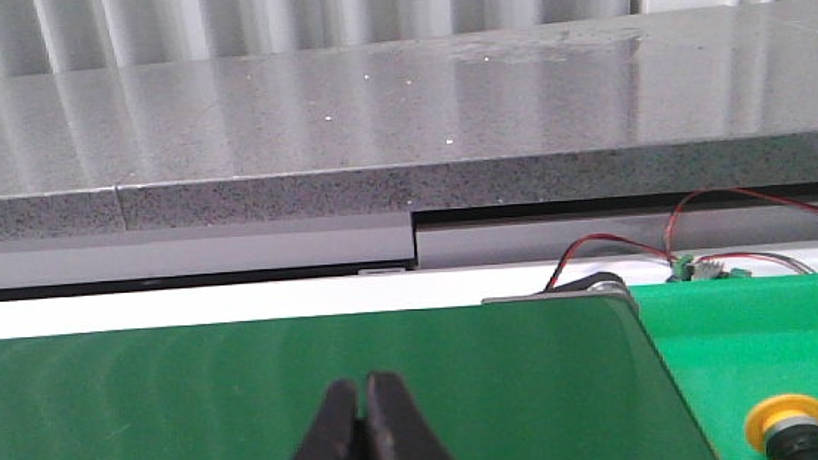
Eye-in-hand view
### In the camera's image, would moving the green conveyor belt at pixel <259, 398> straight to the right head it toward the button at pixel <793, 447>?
yes

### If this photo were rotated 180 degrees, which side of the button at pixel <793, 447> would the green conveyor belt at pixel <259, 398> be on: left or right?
right

